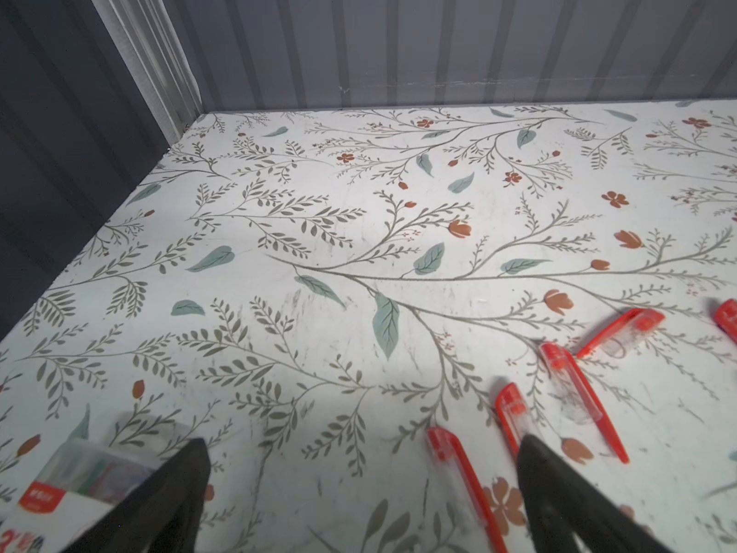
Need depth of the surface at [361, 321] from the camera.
Around 17.8 cm.

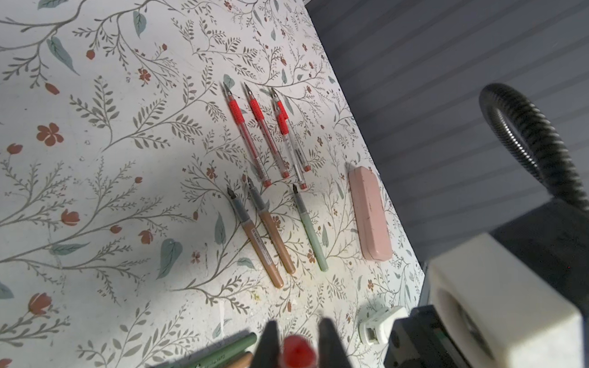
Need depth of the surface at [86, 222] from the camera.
Around 22.6 cm.

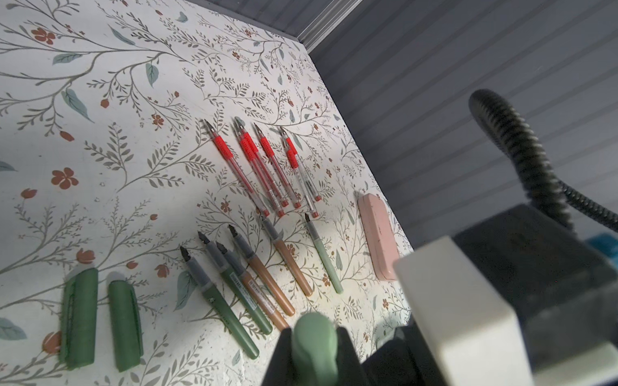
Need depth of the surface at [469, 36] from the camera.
Around 60.0 cm.

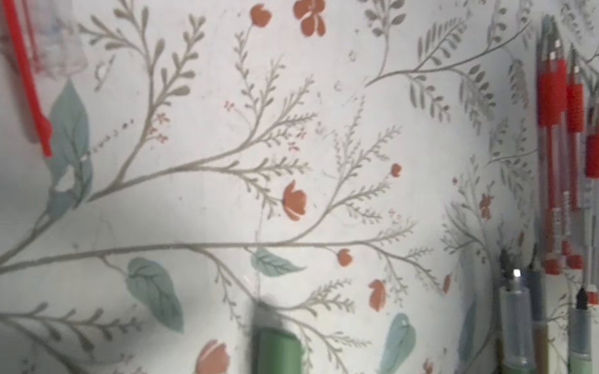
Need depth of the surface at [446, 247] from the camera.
Around 21.3 cm.

